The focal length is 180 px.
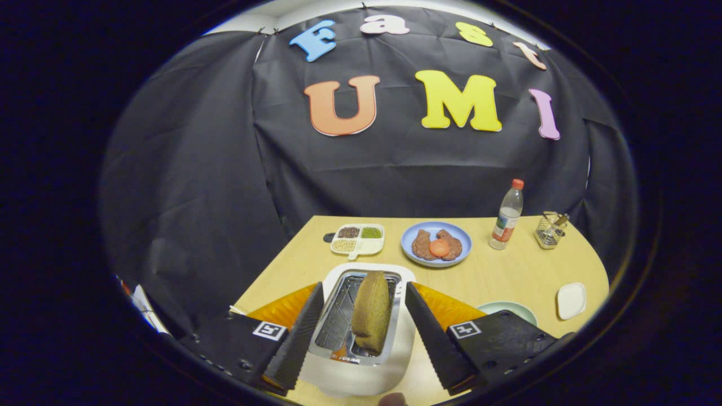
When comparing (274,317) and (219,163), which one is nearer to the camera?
(274,317)

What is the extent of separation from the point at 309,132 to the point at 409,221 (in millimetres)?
588

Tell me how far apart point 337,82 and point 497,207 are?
962mm

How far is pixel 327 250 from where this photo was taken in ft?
1.728

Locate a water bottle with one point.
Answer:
(506, 216)

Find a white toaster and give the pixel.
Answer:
[361, 375]

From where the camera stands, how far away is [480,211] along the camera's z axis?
71.9 cm

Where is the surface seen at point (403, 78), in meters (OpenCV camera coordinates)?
(0.151, -0.598, 0.543)

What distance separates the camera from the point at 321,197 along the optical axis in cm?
80.9

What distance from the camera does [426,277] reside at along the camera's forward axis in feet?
1.281

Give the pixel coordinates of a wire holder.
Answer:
[550, 229]

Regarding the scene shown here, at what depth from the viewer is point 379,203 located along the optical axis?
0.790 meters

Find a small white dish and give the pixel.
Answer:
[571, 300]

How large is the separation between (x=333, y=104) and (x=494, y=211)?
0.904m

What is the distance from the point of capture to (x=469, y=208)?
727mm

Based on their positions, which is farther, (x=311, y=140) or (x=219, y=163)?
(x=311, y=140)

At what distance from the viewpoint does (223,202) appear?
55.5 centimetres

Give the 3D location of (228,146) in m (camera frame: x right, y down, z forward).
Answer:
(-0.553, -0.274, 0.532)

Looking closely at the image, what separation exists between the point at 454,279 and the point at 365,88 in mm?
817

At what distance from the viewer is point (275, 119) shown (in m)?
0.637

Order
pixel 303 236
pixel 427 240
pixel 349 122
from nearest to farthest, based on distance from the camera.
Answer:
pixel 427 240 < pixel 303 236 < pixel 349 122
